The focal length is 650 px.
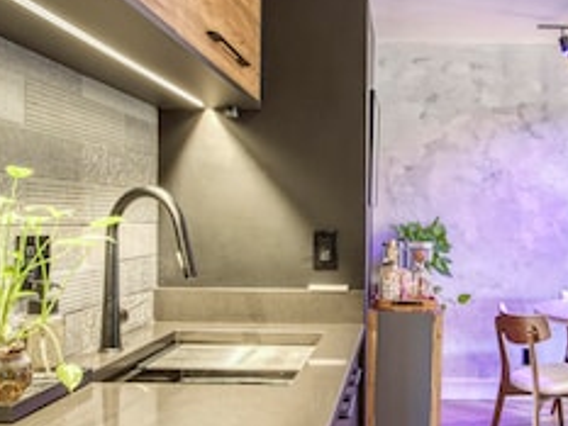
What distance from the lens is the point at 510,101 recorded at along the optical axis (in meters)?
4.62

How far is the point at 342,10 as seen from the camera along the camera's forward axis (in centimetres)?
220

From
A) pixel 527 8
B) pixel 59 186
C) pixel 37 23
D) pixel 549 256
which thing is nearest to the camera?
pixel 37 23

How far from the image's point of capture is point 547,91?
4574 mm

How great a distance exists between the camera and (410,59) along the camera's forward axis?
475 cm

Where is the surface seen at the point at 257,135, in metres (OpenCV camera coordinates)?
(-0.07, -0.26, 2.23)

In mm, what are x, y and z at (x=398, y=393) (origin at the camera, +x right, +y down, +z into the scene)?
(559, 854, 2995)

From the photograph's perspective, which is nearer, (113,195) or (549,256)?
(113,195)

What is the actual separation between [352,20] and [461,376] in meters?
3.23

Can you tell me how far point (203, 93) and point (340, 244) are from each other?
0.65m

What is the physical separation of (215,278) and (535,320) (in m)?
1.67

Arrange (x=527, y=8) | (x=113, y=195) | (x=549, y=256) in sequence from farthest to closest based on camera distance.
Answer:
(x=549, y=256) > (x=527, y=8) > (x=113, y=195)

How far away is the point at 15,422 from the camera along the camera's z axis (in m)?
1.10

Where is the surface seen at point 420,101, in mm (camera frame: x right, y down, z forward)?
(1043, -832, 4728)

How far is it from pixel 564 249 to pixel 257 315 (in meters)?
3.22

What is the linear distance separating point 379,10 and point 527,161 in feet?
5.19

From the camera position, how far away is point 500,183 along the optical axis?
15.1 ft

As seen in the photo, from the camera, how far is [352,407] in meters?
1.66

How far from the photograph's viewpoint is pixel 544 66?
457 centimetres

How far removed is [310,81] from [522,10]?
2292mm

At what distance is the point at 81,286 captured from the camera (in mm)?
1737

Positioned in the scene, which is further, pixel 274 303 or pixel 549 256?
pixel 549 256

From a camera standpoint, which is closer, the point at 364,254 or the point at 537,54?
the point at 364,254
